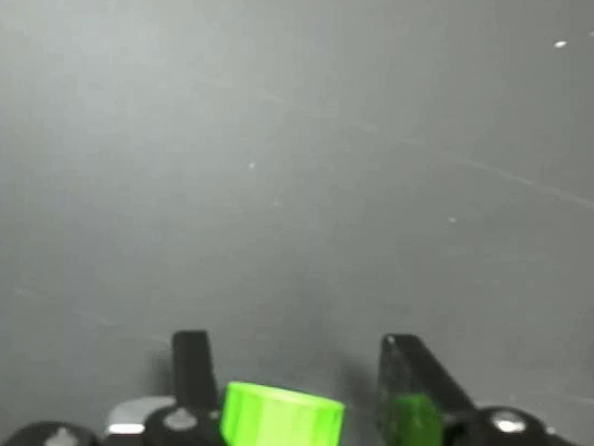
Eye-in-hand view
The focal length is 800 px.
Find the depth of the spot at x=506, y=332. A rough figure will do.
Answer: Around 205mm
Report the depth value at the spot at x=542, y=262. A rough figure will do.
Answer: Around 210mm
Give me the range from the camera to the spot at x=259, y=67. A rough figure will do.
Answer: Around 202mm
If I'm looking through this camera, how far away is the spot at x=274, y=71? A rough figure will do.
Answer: Around 202mm
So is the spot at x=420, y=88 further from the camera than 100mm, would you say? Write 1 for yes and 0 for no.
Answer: 1
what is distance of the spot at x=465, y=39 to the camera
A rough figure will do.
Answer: Around 214mm
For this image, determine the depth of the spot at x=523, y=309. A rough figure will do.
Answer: Around 207mm
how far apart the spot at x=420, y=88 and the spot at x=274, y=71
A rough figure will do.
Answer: Around 36mm
